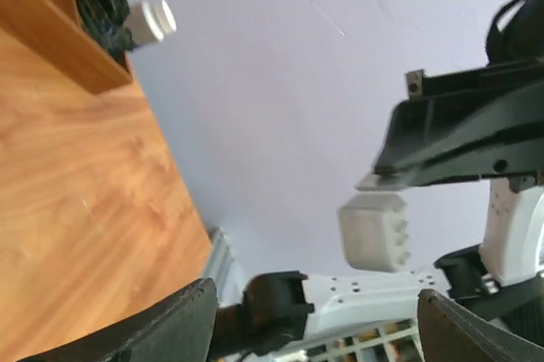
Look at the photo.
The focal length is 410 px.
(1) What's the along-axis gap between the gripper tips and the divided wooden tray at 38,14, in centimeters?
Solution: 27.5 cm
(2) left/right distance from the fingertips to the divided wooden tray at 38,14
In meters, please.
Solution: left 0.237 m
